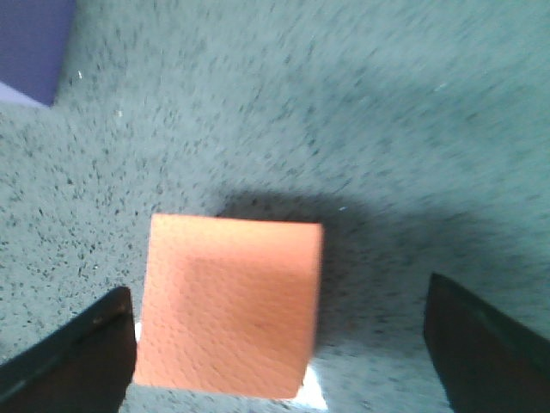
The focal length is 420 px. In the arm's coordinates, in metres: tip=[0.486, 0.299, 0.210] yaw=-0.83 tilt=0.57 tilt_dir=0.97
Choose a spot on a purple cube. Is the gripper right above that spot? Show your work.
Purple cube: at (30, 48)
Going straight down, the gripper lands at: (293, 307)
Error right in the picture ~ -0.123 m
Error up in the picture ~ 0.118 m
Picture right, in the arm's axes = (cos(yaw), sin(yaw)) = (cos(-0.83), sin(-0.83)) = (0.675, -0.738)
Picture up, in the arm's axes = (-sin(yaw), cos(yaw)) = (0.738, 0.675)
Move = error right * picture right + error up * picture up = -0.123 * (0.675, -0.738) + 0.118 * (0.738, 0.675) = (0.004, 0.170) m
Target = tip + move = (0.486, 0.299) + (0.004, 0.170) = (0.490, 0.469) m
Length of the move = sqrt(0.004**2 + 0.170**2) = 0.170 m
Lined up (within 0.02 m)? 0.170 >= 0.02, so no
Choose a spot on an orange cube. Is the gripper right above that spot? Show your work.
Orange cube: at (228, 305)
Going straight down, the gripper lands at: (293, 307)
Error right in the picture ~ -0.022 m
Error up in the picture ~ 0.001 m
Picture right, in the arm's axes = (cos(yaw), sin(yaw)) = (cos(-0.83), sin(-0.83)) = (0.675, -0.738)
Picture up, in the arm's axes = (-sin(yaw), cos(yaw)) = (0.738, 0.675)
Move = error right * picture right + error up * picture up = -0.022 * (0.675, -0.738) + 0.001 * (0.738, 0.675) = (-0.014, 0.017) m
Target = tip + move = (0.486, 0.299) + (-0.014, 0.017) = (0.472, 0.316) m
Length of the move = sqrt((-0.014)**2 + 0.017**2) = 0.022 m
Lined up (within 0.02 m)? 0.022 >= 0.02, so no
